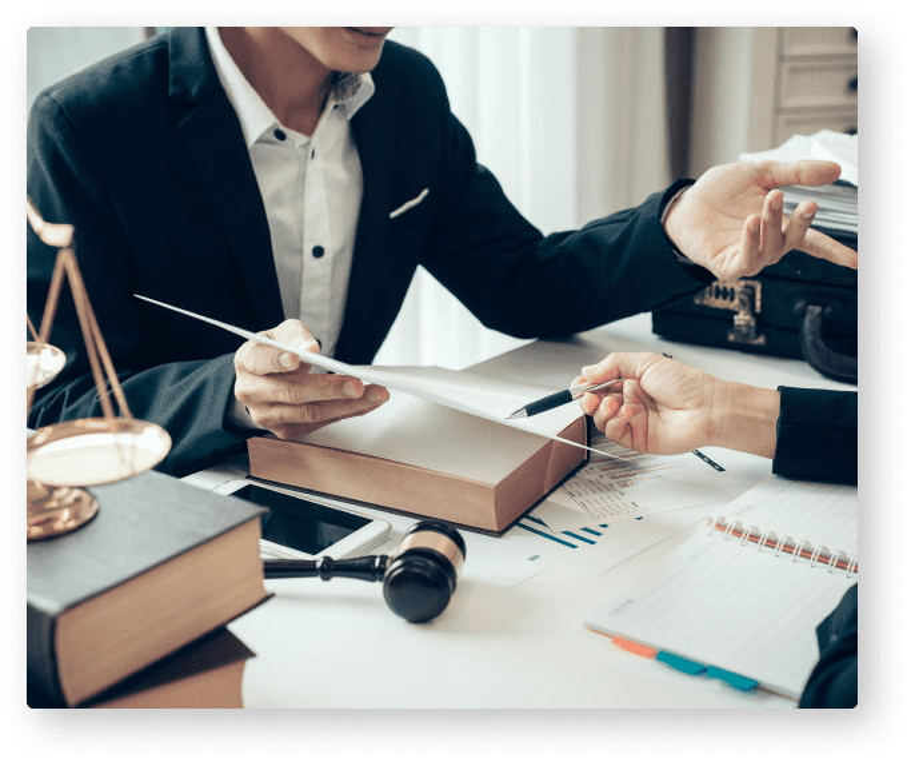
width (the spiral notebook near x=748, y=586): 132 mm
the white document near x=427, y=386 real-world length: 295 mm
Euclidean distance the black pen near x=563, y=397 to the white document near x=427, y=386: 86 mm
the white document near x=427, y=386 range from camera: 806 mm
